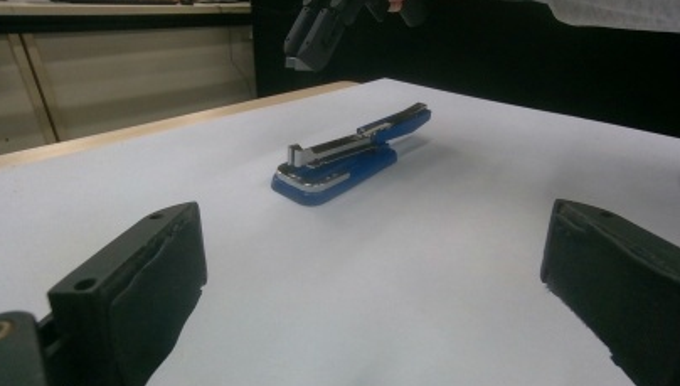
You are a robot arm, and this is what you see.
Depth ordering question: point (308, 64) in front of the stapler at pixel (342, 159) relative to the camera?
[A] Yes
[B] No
[A] Yes
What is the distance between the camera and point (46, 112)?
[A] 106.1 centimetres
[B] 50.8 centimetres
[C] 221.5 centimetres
[A] 106.1 centimetres
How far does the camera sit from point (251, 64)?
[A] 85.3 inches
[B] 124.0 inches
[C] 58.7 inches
[C] 58.7 inches
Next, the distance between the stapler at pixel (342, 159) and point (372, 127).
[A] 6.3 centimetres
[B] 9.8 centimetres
[A] 6.3 centimetres
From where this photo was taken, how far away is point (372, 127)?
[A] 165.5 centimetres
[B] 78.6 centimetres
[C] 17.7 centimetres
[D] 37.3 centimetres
[D] 37.3 centimetres
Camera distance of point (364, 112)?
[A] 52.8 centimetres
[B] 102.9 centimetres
[A] 52.8 centimetres
